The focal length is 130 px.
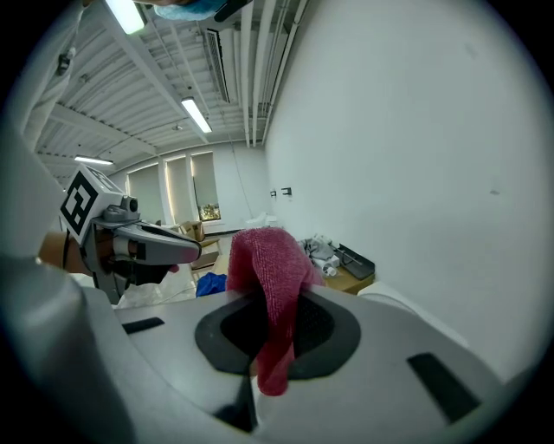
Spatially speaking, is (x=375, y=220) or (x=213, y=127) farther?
(x=213, y=127)

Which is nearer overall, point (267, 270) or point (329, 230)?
point (267, 270)

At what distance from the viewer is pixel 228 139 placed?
11.159 ft

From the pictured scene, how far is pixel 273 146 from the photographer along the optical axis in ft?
7.924

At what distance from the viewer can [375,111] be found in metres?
0.375

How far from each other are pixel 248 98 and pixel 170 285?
317.1cm

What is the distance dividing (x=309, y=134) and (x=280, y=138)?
1.062 metres

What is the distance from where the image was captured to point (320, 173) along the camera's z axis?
927mm

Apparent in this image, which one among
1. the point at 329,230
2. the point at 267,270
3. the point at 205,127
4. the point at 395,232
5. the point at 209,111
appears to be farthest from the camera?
the point at 205,127

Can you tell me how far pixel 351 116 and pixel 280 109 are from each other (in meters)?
1.601

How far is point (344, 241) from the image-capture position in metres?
0.750

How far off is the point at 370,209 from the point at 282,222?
1.987m

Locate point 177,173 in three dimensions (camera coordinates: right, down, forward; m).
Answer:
(-3.355, -1.436, 3.526)

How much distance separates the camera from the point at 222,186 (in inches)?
149.64

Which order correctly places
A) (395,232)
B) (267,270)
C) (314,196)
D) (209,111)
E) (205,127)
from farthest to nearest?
(205,127) → (209,111) → (314,196) → (395,232) → (267,270)

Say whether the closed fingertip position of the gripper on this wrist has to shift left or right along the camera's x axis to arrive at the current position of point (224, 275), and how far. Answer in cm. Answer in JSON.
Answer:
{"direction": "left", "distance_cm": 29.8}

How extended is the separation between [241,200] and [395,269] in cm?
393.1

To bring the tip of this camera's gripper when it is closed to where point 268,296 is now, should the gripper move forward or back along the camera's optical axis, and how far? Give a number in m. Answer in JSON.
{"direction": "back", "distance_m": 0.033}

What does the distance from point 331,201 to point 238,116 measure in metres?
3.167

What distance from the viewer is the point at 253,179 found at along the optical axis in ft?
12.699

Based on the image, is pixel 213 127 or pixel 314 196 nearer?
pixel 314 196

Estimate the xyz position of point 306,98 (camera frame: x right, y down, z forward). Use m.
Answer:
(0.236, -1.018, 0.884)

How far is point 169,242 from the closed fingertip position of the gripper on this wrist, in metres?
0.116

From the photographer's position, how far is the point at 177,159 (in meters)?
3.474

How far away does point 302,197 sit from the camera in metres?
1.360

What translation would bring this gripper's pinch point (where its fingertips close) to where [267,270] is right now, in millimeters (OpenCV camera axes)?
(-1, -20, -28)

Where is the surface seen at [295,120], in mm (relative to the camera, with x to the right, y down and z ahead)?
(173, -1028, 1216)
